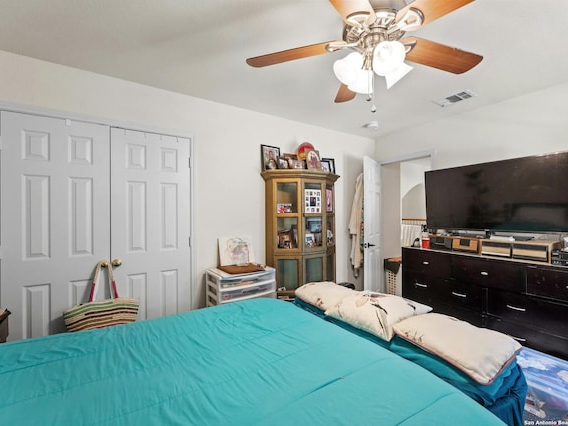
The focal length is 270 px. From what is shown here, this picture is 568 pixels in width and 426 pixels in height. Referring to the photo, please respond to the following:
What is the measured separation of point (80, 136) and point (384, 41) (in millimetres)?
2332

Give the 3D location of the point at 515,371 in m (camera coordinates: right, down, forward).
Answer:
(1.04, 0.71, 1.20)

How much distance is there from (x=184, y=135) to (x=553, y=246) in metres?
3.37

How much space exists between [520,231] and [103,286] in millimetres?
3692

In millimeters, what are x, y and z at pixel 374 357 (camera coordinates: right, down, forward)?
(380, 604, 1126)

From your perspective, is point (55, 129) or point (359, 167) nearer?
point (55, 129)

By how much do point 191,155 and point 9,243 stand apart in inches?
59.0

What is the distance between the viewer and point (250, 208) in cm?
305

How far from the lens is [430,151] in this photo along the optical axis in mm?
3370

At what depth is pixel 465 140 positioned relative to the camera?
10.0 feet

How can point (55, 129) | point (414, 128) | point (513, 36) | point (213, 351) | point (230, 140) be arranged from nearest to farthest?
point (213, 351), point (513, 36), point (55, 129), point (230, 140), point (414, 128)

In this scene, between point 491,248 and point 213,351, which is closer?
point 213,351

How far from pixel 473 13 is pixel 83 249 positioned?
3.17 m

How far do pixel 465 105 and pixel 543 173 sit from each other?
1037 millimetres

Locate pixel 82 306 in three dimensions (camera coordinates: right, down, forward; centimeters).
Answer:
(-152, 71, 210)

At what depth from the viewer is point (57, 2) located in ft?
5.03

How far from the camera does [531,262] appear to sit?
7.23 feet

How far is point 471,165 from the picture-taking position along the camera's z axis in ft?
8.99

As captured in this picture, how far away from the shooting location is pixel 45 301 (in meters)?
2.13

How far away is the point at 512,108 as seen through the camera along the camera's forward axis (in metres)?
2.66

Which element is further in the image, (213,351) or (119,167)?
(119,167)

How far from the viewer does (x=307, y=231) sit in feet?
10.4

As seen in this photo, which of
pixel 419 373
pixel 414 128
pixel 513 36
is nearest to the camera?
pixel 419 373
